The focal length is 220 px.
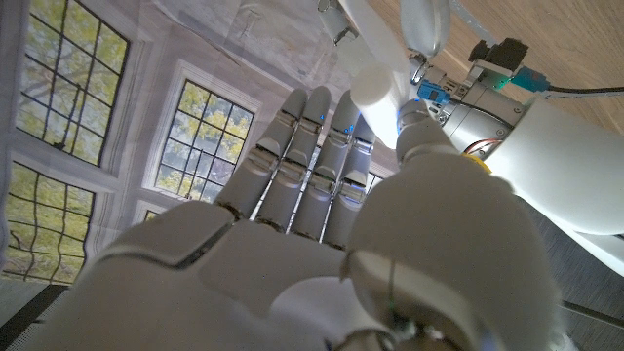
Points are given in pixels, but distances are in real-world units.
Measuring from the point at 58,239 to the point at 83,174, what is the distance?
0.666ft

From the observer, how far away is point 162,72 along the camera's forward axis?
488 millimetres

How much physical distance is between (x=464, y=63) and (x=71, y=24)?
843 millimetres

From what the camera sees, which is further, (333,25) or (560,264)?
(560,264)

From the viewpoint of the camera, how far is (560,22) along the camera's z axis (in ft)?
1.055

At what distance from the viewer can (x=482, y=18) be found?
14.64 inches

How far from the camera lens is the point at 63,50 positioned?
0.444m

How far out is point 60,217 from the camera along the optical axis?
0.543m

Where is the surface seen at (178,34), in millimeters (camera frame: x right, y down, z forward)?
(-302, -302, 477)

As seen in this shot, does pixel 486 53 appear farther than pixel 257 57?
No

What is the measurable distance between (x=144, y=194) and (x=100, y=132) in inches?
6.19

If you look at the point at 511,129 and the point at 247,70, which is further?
the point at 247,70

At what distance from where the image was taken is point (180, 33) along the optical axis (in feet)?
1.567

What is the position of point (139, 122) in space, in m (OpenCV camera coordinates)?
(-0.410, -0.131, 0.504)

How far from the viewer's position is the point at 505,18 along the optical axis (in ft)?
1.157

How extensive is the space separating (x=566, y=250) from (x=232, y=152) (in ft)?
6.806

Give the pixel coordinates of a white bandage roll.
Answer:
[375,87]

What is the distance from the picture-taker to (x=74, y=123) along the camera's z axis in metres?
0.481
